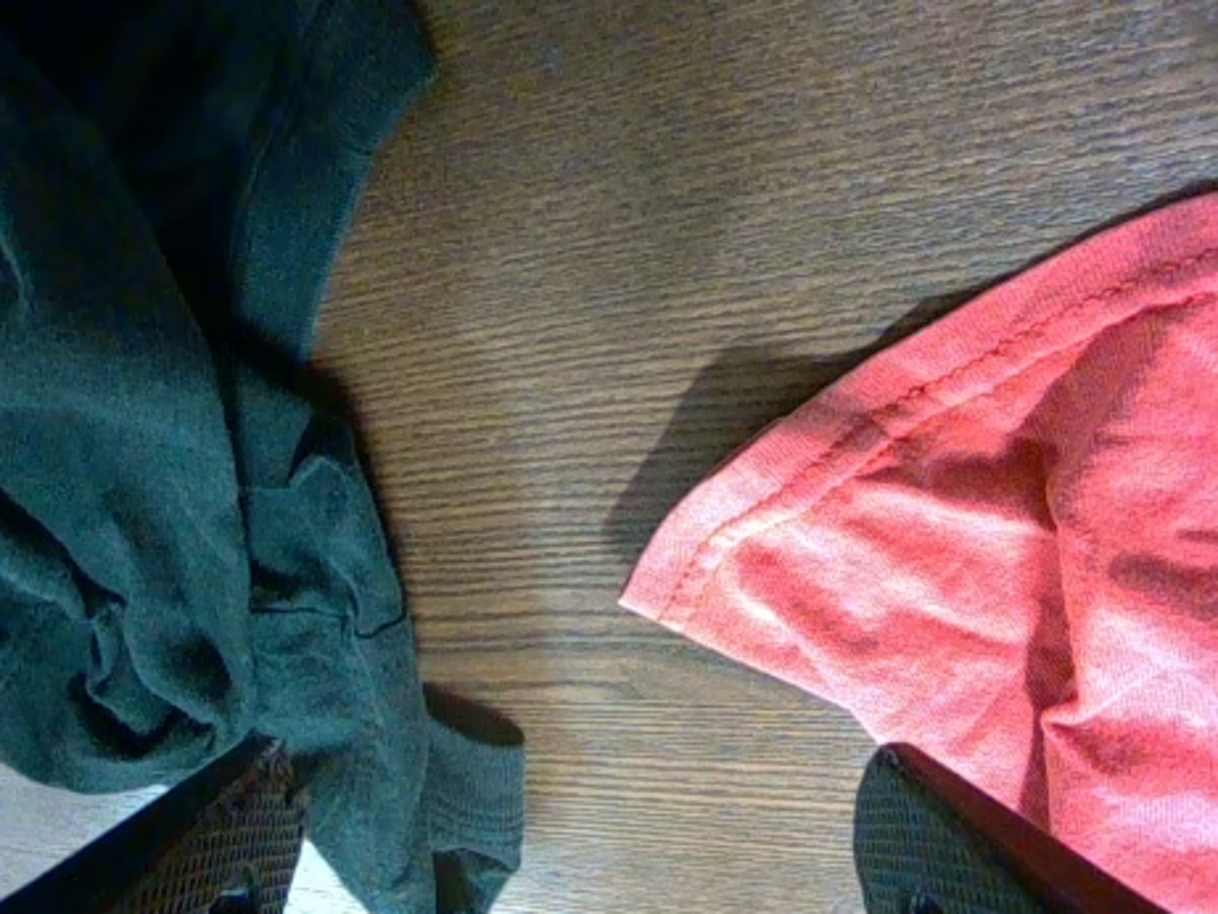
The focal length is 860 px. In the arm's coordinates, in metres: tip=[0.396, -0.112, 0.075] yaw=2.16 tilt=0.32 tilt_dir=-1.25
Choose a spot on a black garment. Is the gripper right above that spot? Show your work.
Black garment: at (51, 484)
Spot straight below the gripper: (698, 533)
Error right in the image ≈ -0.111 m
Error up in the image ≈ 0.010 m
Image right, in the arm's axes = (cos(yaw), sin(yaw)) = (cos(2.16), sin(2.16)) = (-0.556, 0.831)
Image up, in the arm's axes = (-sin(yaw), cos(yaw)) = (-0.831, -0.556)
Move = error right · image right + error up · image up = -0.111 · (-0.556, 0.831) + 0.010 · (-0.831, -0.556) = (0.053, -0.098) m
Goal = tip + move = (0.396, -0.112) + (0.053, -0.098) = (0.449, -0.210) m
Distance to move = √(0.053² + (-0.098)²) = 0.111 m
Lined up (within 0.02 m)? 0.111 ≥ 0.02, so no
